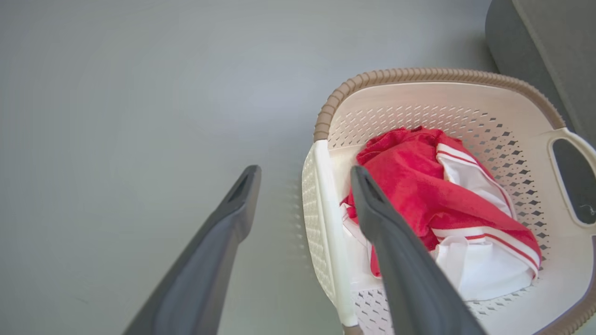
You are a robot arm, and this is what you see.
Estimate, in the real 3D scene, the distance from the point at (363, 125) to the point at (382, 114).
22 mm.
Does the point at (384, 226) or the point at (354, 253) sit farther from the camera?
The point at (354, 253).
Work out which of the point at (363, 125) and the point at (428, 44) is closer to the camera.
The point at (363, 125).
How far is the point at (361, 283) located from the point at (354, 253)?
30 mm.
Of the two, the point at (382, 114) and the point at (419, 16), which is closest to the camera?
The point at (382, 114).
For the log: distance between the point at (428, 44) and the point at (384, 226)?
386 mm.
